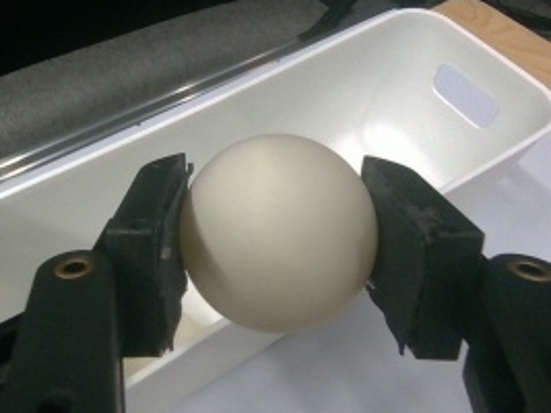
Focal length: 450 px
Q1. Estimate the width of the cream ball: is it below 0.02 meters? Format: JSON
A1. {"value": false}

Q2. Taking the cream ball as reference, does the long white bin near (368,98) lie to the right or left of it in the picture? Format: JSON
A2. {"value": "right"}

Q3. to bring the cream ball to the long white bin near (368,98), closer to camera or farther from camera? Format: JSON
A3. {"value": "farther"}

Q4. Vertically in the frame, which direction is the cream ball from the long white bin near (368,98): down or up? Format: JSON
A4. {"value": "down"}

